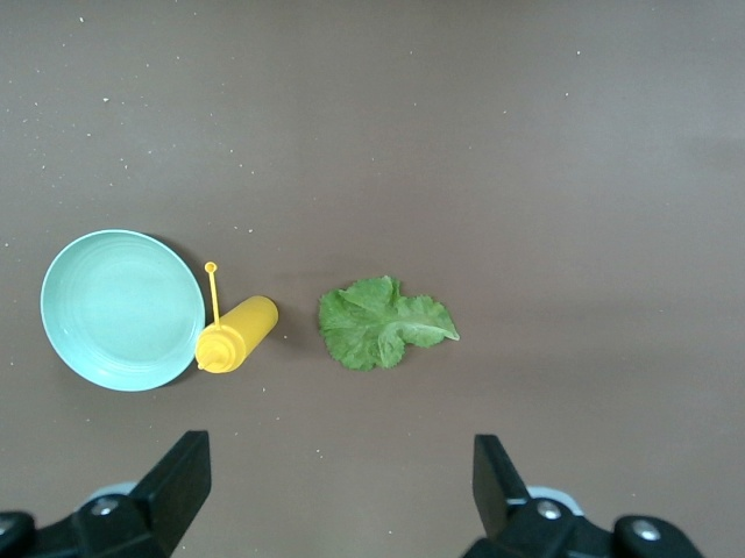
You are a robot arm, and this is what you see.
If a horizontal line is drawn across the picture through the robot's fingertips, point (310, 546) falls below it.
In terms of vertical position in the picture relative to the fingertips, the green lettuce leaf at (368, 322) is further up.
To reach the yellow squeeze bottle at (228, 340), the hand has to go left.
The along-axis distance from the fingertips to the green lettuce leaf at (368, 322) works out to 381 millimetres.
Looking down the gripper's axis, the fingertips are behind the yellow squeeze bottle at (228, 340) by 245 millimetres.
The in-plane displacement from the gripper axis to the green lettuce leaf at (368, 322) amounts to 6 millimetres right and 35 millimetres down.
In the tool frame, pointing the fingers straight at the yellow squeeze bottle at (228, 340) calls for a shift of 120 millimetres left and 22 millimetres down.
